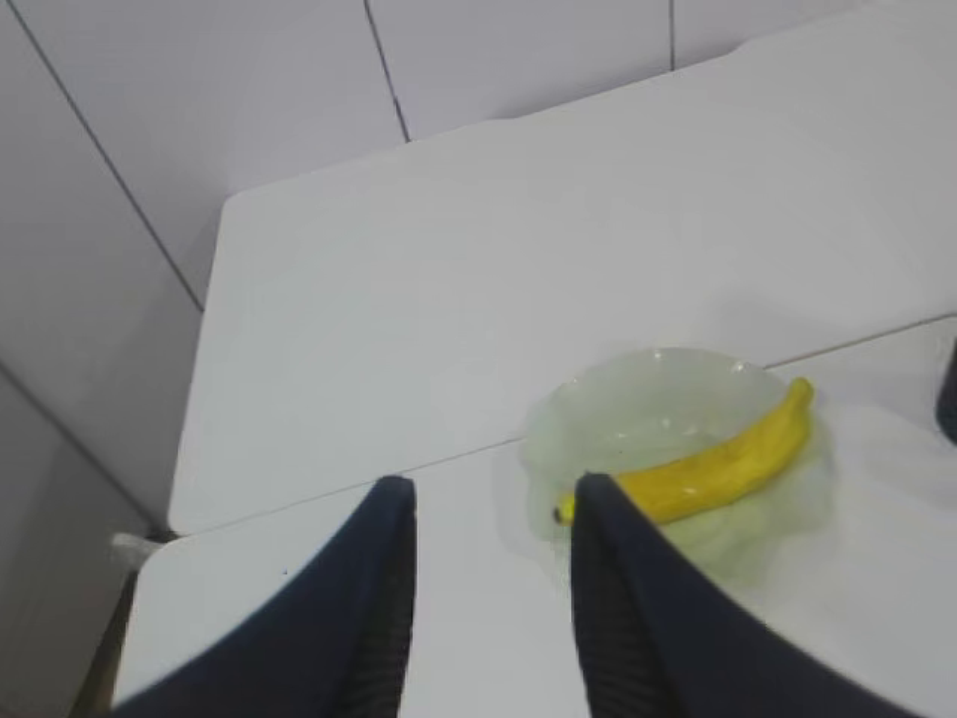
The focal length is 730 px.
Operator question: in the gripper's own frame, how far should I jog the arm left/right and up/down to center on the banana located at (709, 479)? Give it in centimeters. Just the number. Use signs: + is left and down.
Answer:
-16.0, 21.4
